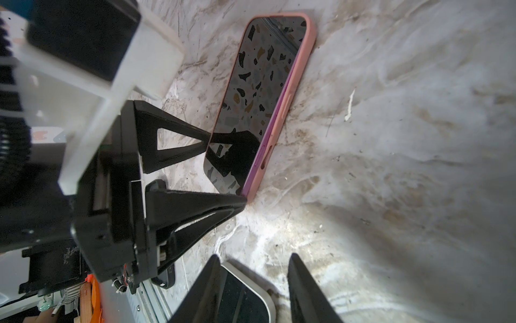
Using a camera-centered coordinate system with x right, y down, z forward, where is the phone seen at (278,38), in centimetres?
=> (1.9, -9.0, 14.3)
